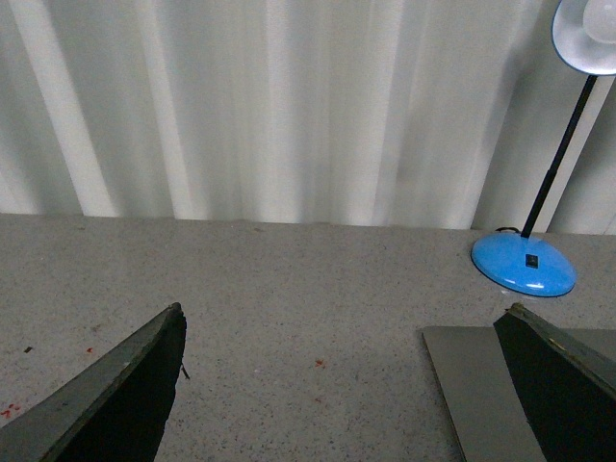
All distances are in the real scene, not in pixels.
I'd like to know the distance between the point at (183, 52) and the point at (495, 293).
518 mm
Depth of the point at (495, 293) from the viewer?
503 mm
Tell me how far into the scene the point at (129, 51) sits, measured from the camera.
509 mm
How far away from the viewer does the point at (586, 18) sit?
380 mm
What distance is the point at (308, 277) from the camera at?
515 mm
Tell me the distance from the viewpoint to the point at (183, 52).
501 mm
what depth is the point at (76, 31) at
492 mm
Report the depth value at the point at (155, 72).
504 mm
